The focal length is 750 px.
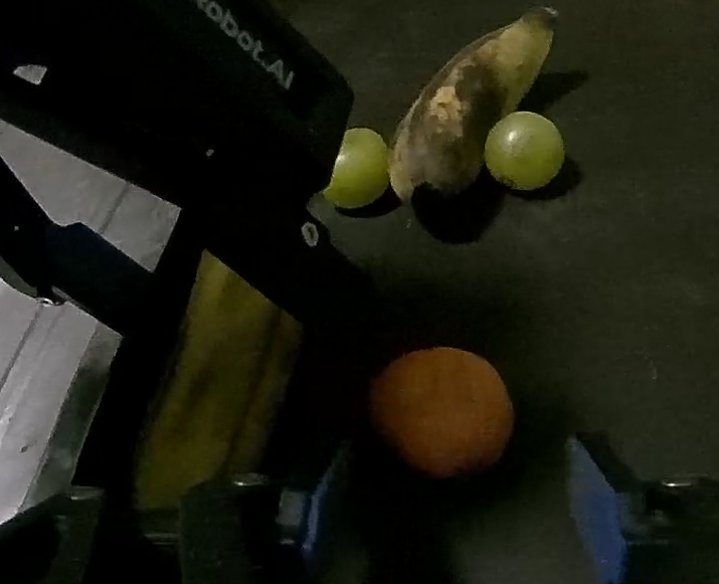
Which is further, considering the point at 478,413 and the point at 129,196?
the point at 129,196

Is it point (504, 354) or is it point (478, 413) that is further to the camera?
point (504, 354)

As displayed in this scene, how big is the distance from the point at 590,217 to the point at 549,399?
0.072 m

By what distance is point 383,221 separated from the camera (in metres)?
0.250

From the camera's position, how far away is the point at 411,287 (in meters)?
0.225

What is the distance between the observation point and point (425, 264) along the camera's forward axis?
0.231m

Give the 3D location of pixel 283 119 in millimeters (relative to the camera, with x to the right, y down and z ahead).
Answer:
(-13, -28, 119)

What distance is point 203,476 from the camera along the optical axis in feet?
0.524

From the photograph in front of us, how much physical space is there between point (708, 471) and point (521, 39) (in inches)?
6.91

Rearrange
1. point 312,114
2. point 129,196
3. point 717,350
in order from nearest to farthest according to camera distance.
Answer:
point 312,114 → point 717,350 → point 129,196

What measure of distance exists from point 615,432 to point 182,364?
107 millimetres

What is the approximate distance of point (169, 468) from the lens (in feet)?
0.528

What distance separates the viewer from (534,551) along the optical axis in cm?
15.9

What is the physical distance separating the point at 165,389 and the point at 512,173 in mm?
131

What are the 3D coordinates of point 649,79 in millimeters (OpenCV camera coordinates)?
(117, -87, 283)

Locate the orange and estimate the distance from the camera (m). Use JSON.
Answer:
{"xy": [442, 410], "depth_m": 0.162}

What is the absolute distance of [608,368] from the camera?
0.623ft

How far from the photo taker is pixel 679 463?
16.5cm
